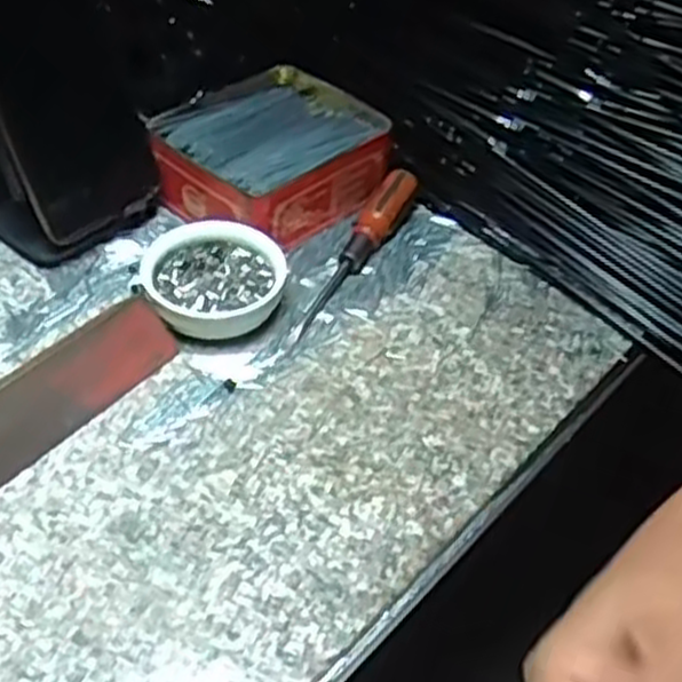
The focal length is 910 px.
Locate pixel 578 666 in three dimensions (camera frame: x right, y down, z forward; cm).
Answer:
(7.1, 9.7, 27.4)

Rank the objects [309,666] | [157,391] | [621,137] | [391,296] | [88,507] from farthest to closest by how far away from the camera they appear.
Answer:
[621,137] > [391,296] > [157,391] > [88,507] > [309,666]

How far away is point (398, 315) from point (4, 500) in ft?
0.721

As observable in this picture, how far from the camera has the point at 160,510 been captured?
1.288 ft

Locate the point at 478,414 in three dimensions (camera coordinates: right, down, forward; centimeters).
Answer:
(6.8, 3.6, 44.7)

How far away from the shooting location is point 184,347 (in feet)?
1.511

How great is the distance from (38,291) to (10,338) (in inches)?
1.40

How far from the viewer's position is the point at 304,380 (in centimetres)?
45.4

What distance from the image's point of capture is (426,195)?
56.4 centimetres

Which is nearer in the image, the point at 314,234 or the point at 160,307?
the point at 160,307

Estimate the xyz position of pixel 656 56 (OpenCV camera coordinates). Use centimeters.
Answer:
(19.8, -17.9, 56.1)

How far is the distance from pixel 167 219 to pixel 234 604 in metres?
0.254

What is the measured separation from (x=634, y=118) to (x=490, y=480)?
277mm

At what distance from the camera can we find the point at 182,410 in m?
0.433

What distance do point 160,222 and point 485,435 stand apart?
0.233m

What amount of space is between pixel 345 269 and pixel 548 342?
0.390 feet

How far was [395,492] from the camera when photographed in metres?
0.409

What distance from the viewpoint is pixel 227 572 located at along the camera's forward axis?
374 millimetres

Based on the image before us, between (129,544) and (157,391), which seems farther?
(157,391)

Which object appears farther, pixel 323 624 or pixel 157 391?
pixel 157 391

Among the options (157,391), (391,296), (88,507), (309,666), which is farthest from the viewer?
(391,296)

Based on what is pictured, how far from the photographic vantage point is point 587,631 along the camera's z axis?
0.916 feet

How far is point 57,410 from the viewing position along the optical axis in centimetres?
41.4
